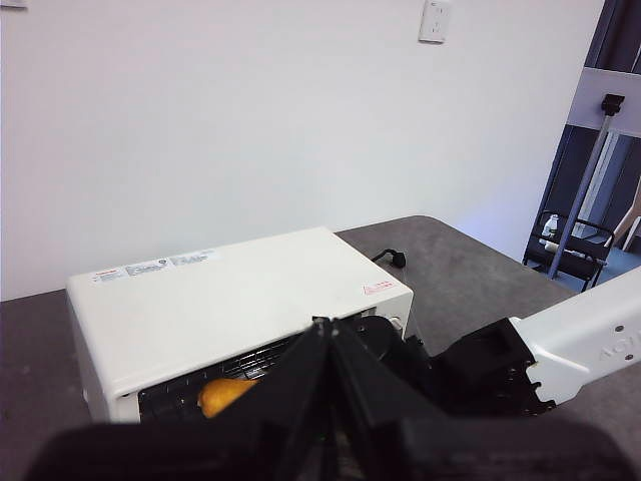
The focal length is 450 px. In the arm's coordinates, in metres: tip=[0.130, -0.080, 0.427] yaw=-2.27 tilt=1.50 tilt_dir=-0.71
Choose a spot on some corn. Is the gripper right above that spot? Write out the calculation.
Corn: at (221, 394)
Going straight down, the gripper lands: below the picture
Offset right in the picture ≈ -0.082 m
Offset up in the picture ≈ 0.255 m
Picture right, in the arm's axes = (cos(yaw), sin(yaw)) = (cos(-2.27), sin(-2.27)) = (-0.644, -0.765)
Picture up, in the arm's axes = (-sin(yaw), cos(yaw)) = (0.765, -0.644)
Move = offset right × picture right + offset up × picture up = -0.082 × (-0.644, -0.765) + 0.255 × (0.765, -0.644) = (0.248, -0.101) m
Goal = tip + move = (0.130, -0.080) + (0.248, -0.101) = (0.378, -0.181) m
Length of the move = √(0.248² + (-0.101)²) = 0.268 m
Lined up (within 0.02 m)? 0.268 ≥ 0.02, so no
